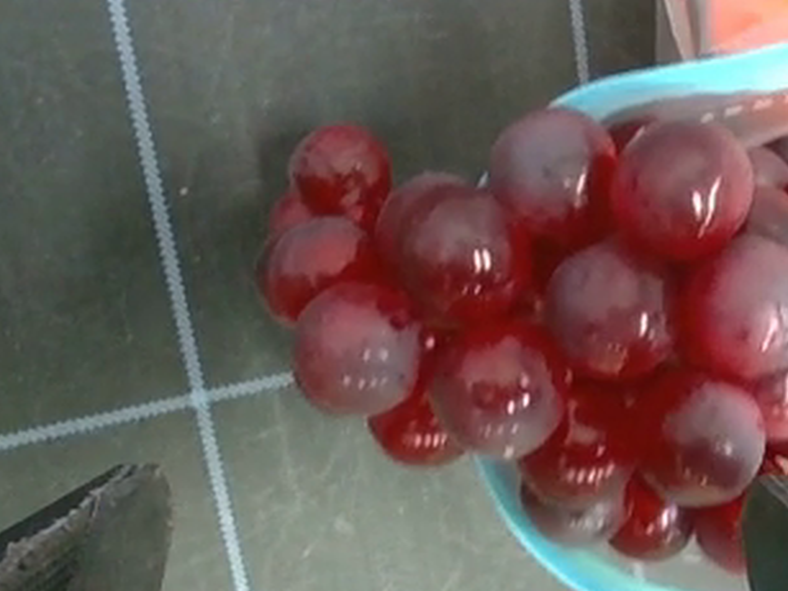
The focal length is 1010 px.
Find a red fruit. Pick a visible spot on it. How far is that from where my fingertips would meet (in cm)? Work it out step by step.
Where the fingertips would meet: pixel (454, 501), depth ≈ 14.9 cm
Red fruit: pixel (684, 181), depth ≈ 14.3 cm
Forward = object depth − fingertip depth = 14.3 − 14.9 = -0.6 cm
Right of the fingertips ≈ 3.3 cm
Down from the fingertips ≈ -4.6 cm
Distance = √(forward² + right² + down²) = √((-0.6)² + 3.3² + (-4.6)²) = 5.7 cm
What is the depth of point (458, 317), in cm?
15.3
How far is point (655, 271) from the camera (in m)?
0.150
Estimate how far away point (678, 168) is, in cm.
14.4
